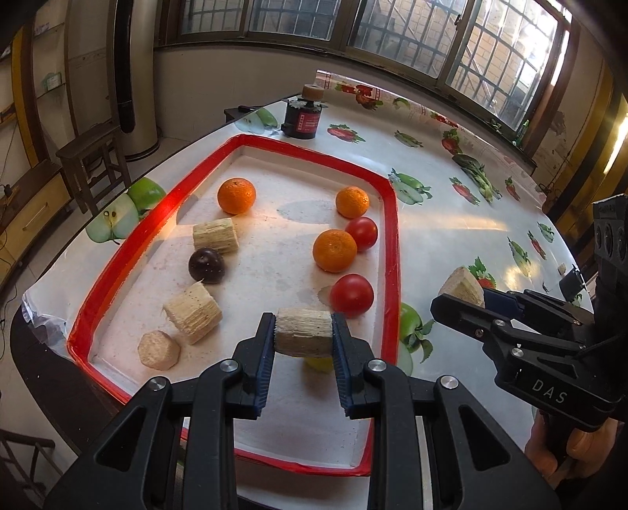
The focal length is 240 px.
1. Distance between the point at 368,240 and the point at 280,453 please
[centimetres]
About 18.4 centimetres apart.
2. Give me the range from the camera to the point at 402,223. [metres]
0.276 metres from the camera.
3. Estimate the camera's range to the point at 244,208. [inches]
8.5 inches.
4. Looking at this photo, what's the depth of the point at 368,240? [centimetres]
It's roughly 21.2 centimetres from the lens.
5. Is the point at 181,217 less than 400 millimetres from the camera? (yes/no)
yes
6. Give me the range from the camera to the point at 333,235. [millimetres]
I'd estimate 190 millimetres.
